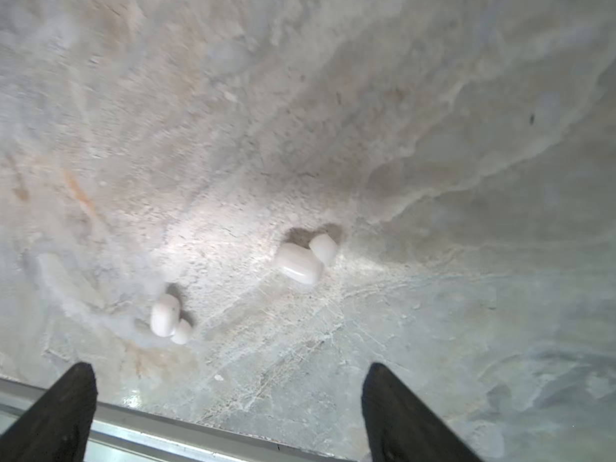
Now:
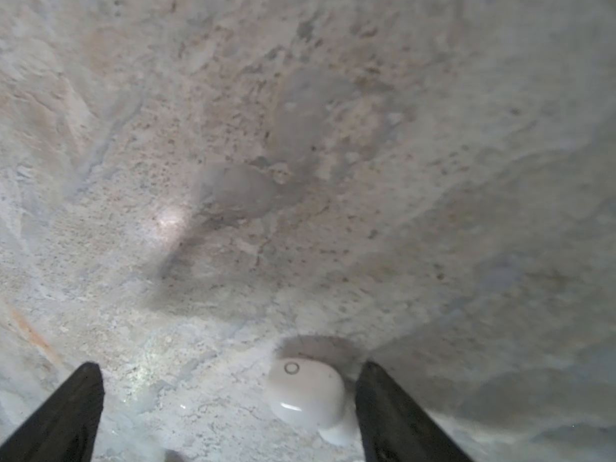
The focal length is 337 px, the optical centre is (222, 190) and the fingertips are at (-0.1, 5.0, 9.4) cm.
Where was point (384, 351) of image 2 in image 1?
[311, 161]
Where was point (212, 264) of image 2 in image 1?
[209, 112]
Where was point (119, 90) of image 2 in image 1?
[162, 0]
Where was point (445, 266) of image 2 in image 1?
[341, 93]
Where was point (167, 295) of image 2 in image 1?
[179, 140]
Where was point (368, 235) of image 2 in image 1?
[299, 78]
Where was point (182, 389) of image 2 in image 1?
[183, 221]
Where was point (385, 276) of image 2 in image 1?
[309, 106]
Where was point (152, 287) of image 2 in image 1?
[169, 136]
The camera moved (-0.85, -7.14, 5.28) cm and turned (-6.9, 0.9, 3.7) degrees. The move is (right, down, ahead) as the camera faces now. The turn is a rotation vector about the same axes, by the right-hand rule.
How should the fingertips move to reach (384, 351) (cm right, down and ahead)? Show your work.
Same point in image 1: (311, 161)
Lens distortion: small
With the camera's turn undone = (311, 161) rotated by (6.9, -0.9, -3.7) degrees = (304, 114)
Shift in y = 114 - 351 = -237 px
Pixels from centre = 114 - 190 = -76 px
Depth = (focal length * move down - pixels from centre * move ahead) / shift = (337 * (-7.14) - (-76) * 5.28) / (-237) = (-2406.18 - (-401.28)) / (-237) = -2004.9 / (-237) = 8.5 cm
Right of the camera ≈ 4.1 cm
Down from the camera ≈ 3.8 cm
Offset = (right, down, depth) - fingertips = (4.1, 3.8, 8.5) - (-0.1, 5.0, 9.4) = (4.2, -1.2, -0.9) cm
Would the fingertips close on that exact spot? maybe
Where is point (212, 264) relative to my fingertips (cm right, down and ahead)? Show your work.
Same point in image 1: (209, 112)
Lens distortion: small
With the camera's turn undone = (209, 112) rotated by (6.9, -0.9, -3.7) degrees = (197, 69)
Shift in y = 69 - 264 = -195 px
Pixels from centre = 69 - 190 = -121 px
Depth = (focal length * move down - pixels from centre * move ahead) / shift = (337 * (-7.14) - (-121) * 5.28) / (-195) = (-2406.18 - (-638.88)) / (-195) = -1767.3 / (-195) = 9.1 cm
Right of the camera ≈ -0.3 cm
Down from the camera ≈ 1.8 cm
Offset = (right, down, depth) - fingertips = (-0.3, 1.8, 9.1) - (-0.1, 5.0, 9.4) = (-0.2, -3.2, -0.3) cm
Would the fingertips close on that exact spot? no
